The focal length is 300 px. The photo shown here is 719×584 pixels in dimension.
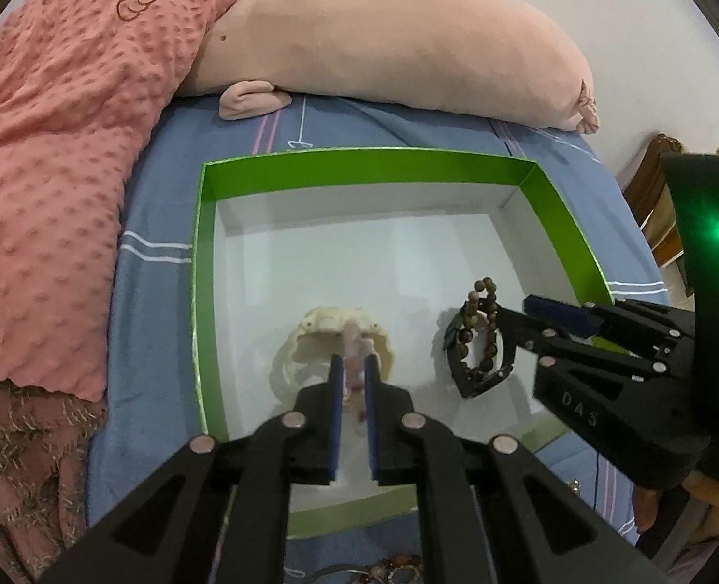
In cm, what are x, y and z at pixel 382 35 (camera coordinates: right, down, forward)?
(2.8, -28.3, 23.8)

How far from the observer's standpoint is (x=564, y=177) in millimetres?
354

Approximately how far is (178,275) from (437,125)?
1.112 feet

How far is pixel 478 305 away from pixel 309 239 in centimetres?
13.8

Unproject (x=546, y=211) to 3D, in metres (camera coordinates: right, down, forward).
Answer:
(0.170, -0.072, 0.223)

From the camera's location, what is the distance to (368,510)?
104 millimetres

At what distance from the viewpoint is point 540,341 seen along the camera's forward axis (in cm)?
12.4

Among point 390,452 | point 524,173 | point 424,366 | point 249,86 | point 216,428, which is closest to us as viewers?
point 390,452

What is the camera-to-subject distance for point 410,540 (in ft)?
0.483

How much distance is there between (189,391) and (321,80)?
0.338 metres

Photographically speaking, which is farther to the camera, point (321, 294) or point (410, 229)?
point (410, 229)

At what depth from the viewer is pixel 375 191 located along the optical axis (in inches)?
8.58

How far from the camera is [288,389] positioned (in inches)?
7.07

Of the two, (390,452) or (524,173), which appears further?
(524,173)

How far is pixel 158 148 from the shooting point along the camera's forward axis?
0.241 m

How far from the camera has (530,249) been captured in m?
0.249

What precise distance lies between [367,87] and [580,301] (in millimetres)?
317

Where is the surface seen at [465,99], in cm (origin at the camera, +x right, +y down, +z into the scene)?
(13.9, -24.8, 30.9)

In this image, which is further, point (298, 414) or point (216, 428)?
point (216, 428)

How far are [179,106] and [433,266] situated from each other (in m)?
0.374

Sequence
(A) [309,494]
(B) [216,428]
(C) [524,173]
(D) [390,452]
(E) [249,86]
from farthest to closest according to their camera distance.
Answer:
(E) [249,86] → (C) [524,173] → (A) [309,494] → (B) [216,428] → (D) [390,452]

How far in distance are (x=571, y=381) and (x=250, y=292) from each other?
0.195 metres

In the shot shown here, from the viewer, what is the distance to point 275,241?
0.724 feet
